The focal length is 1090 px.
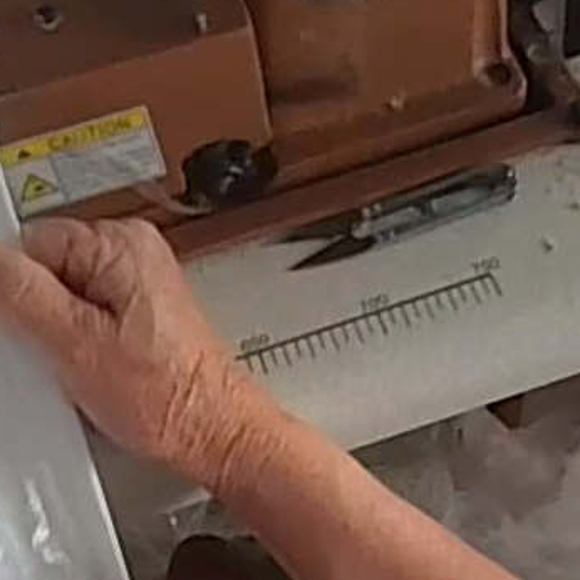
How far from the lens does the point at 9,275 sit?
37.8cm

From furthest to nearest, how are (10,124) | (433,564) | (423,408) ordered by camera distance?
(423,408) > (10,124) > (433,564)

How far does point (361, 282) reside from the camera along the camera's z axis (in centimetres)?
45.5

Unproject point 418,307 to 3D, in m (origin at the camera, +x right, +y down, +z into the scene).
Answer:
(0.053, 0.007, 0.446)

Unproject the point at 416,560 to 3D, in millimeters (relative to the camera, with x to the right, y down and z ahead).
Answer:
(42, 89, 352)

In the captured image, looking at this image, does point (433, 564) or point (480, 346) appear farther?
point (480, 346)

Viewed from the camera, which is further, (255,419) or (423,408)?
(423,408)

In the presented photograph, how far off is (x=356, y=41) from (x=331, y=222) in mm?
76

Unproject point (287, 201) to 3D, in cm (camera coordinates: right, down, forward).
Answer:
(-0.1, -3.8, 48.3)

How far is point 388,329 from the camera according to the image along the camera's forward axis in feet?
1.451

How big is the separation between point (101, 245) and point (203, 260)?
9.1 centimetres

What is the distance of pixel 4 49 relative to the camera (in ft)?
1.373

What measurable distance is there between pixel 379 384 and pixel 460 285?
0.176ft

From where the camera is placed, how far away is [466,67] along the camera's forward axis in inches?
19.07

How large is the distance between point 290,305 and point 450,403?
7.8 centimetres

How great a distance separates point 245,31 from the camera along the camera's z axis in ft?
1.353

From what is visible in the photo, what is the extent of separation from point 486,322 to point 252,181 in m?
0.121

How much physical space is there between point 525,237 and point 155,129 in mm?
159

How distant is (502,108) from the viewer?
19.32 inches

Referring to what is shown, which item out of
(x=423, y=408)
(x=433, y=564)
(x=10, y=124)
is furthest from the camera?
(x=423, y=408)

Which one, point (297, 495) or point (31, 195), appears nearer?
point (297, 495)

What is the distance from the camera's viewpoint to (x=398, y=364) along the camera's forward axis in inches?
17.31

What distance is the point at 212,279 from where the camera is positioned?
465 mm
